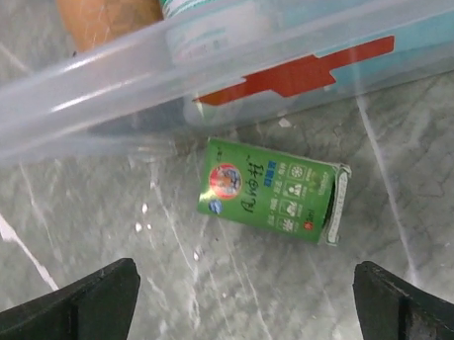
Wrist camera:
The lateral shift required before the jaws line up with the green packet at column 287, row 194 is 0.014 metres right.
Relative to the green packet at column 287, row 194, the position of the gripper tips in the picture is lower.
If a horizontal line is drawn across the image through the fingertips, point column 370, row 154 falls above it.
